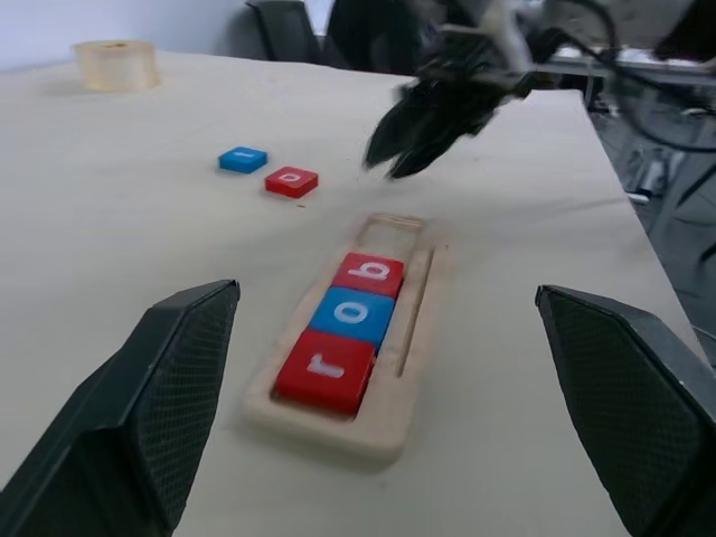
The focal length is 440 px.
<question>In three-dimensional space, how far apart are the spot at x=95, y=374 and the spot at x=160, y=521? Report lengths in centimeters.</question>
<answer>2.4 cm</answer>
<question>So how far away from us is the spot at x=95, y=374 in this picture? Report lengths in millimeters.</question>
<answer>62 mm</answer>
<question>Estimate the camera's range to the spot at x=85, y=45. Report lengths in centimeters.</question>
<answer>50.8 cm</answer>
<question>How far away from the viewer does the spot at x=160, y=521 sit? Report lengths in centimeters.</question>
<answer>6.5 cm</answer>
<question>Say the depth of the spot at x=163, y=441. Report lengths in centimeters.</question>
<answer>6.4 cm</answer>
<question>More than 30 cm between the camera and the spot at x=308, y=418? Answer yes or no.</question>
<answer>no</answer>
